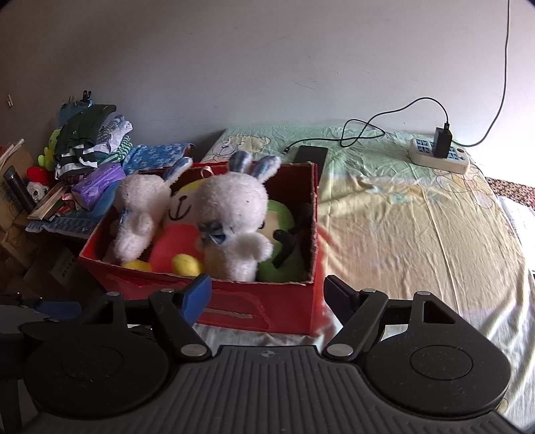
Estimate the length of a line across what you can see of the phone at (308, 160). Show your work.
True size ≈ 7.3 cm
Edges: (294, 157), (324, 165)
Apparent size = √((324 - 294)² + (165 - 157)²) = 31 px
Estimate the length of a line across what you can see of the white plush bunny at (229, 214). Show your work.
True size ≈ 7.1 cm
Edges: (193, 211), (264, 218)
Apparent size = √((264 - 193)² + (218 - 211)²) = 71 px
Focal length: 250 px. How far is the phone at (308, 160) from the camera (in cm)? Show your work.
Depth = focal length · true size / apparent size = 250 · 7.3 / 31 = 58.9 cm
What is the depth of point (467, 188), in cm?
44.9
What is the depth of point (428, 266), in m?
0.33
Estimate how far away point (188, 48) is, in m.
0.59
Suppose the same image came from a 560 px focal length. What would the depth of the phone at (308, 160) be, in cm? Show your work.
Depth = focal length · true size / apparent size = 560 · 7.3 / 31 = 131.9 cm
